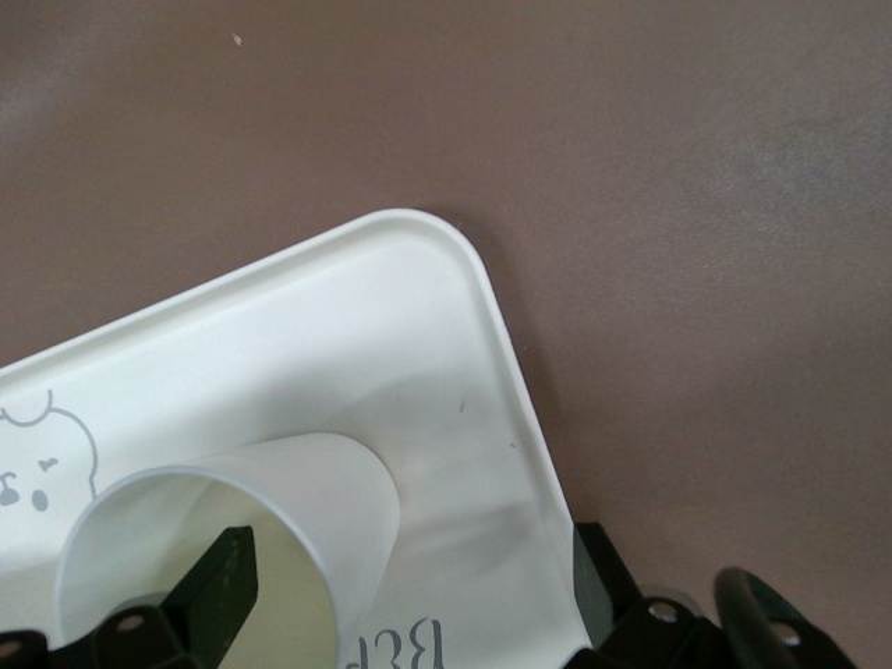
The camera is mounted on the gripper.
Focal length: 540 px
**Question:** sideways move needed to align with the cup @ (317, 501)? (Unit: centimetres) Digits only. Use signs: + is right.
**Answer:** -2.5

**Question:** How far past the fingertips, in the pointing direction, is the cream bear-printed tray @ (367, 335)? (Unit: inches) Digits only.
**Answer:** 1.8

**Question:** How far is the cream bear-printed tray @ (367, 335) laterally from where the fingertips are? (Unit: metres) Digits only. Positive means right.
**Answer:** -0.019

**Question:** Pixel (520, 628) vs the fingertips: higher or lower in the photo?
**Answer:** lower

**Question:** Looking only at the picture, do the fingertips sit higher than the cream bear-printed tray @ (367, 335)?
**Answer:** no

